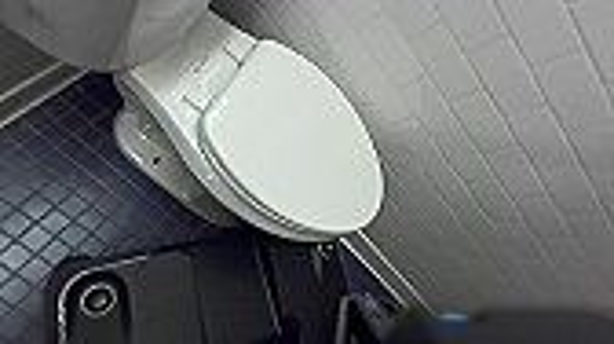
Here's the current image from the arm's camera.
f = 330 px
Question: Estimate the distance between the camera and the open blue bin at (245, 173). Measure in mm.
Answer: This photo doesn't show any open blue bin.

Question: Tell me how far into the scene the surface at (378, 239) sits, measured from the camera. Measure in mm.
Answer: 1220 mm

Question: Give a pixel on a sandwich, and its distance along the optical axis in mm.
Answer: No sandwich in view, so I can't say.

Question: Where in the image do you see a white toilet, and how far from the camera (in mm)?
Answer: (173, 93), 576 mm

